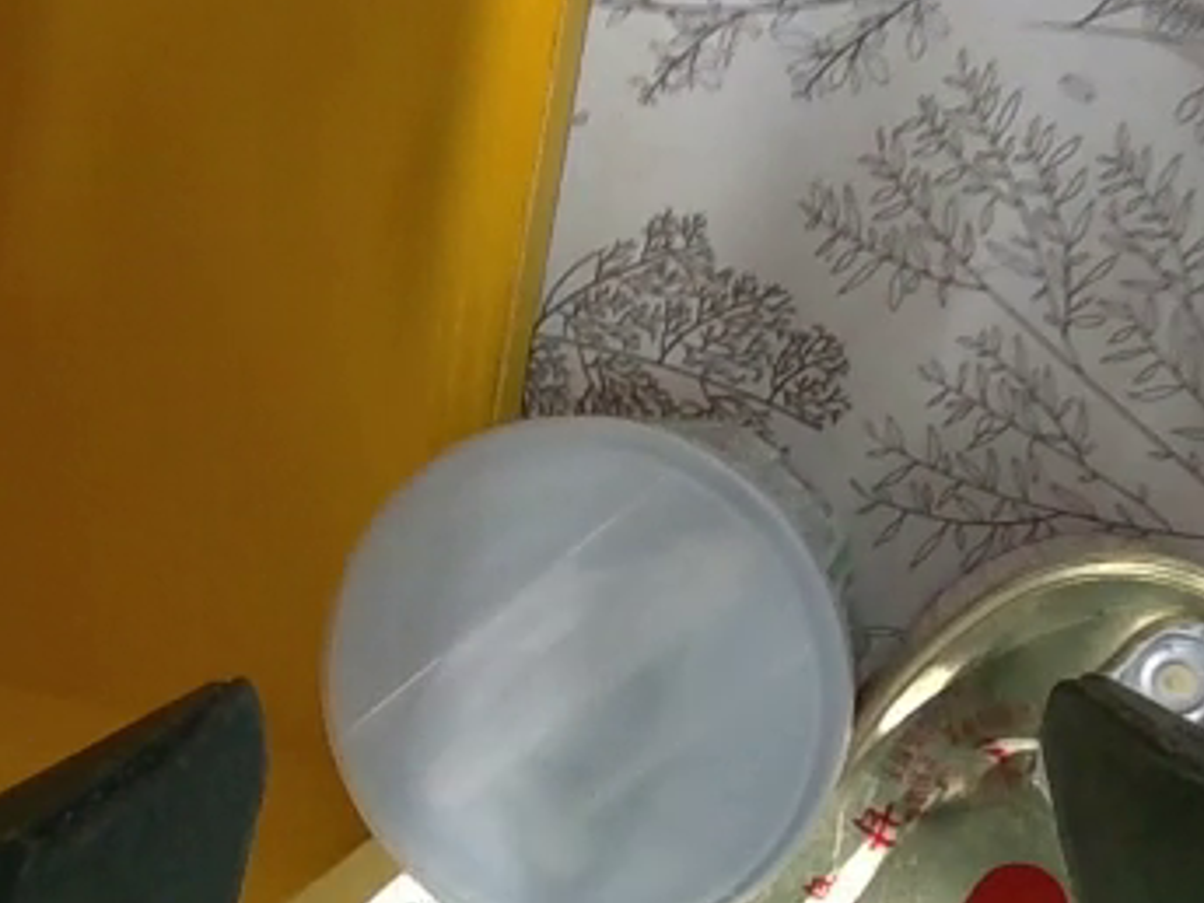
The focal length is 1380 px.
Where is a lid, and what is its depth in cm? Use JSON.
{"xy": [586, 659], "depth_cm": 16.9}
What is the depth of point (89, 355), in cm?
25.0
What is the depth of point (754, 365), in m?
0.232
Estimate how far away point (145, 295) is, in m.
0.247
